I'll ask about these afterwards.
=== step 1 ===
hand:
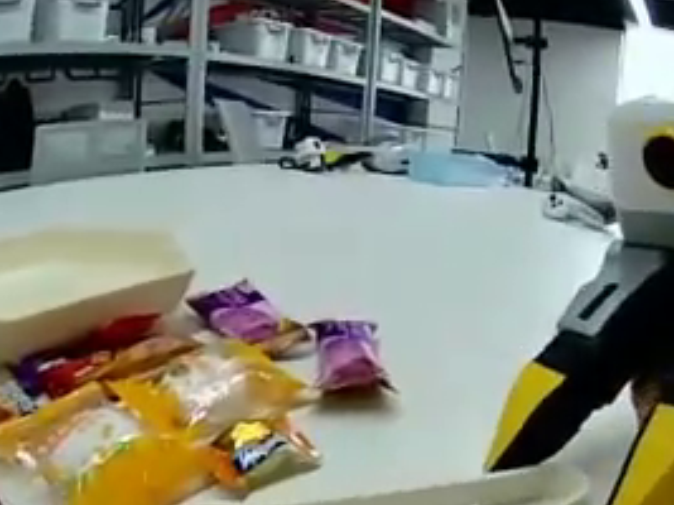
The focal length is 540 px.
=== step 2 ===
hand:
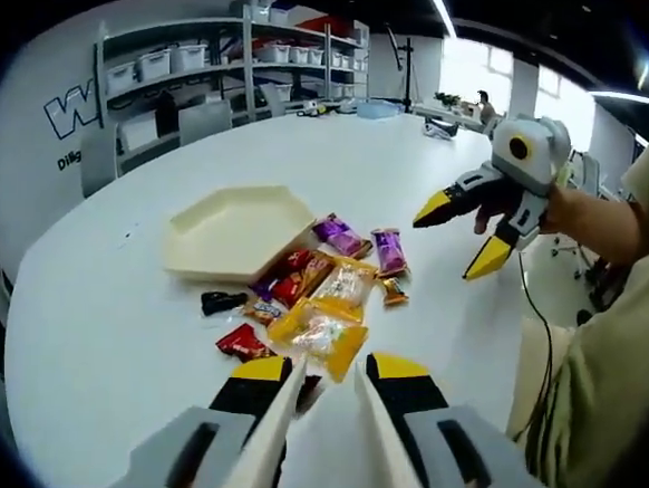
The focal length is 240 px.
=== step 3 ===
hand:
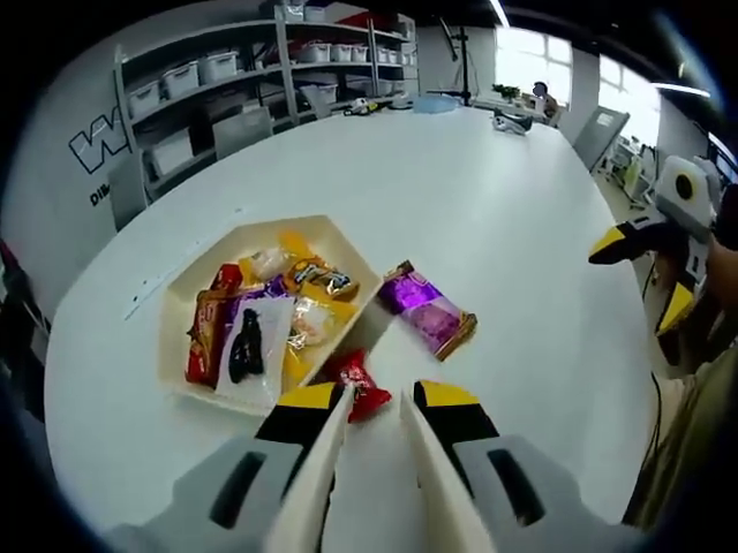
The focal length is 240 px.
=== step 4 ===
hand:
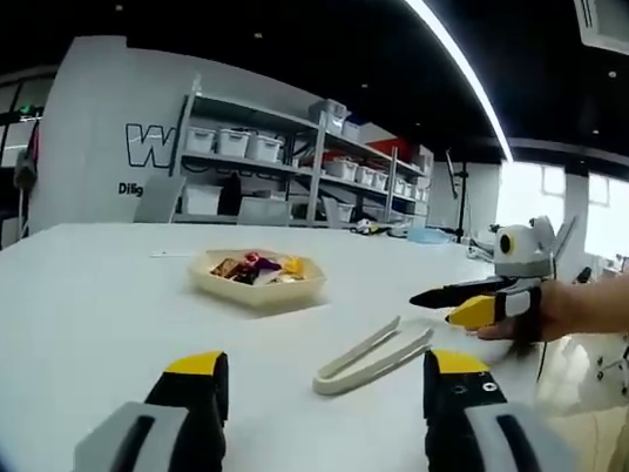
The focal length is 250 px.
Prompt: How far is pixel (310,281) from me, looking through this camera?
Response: roughly 0.32 m

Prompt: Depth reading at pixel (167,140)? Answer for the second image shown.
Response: roughly 1.57 m

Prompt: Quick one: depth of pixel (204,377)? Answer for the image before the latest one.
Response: roughly 0.13 m

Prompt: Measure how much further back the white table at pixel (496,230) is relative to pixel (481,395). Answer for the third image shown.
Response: roughly 0.12 m

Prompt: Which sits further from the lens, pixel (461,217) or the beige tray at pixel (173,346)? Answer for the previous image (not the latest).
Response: pixel (461,217)

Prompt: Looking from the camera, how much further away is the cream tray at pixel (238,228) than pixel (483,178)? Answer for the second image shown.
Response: roughly 0.12 m

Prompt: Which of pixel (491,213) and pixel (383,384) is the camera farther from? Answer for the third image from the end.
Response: pixel (491,213)

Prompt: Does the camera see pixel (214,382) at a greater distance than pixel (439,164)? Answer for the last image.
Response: no

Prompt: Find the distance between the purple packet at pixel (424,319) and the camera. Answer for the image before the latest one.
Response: roughly 0.17 m

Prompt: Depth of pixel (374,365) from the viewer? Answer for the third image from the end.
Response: roughly 0.09 m

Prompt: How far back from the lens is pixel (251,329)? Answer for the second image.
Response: roughly 0.20 m

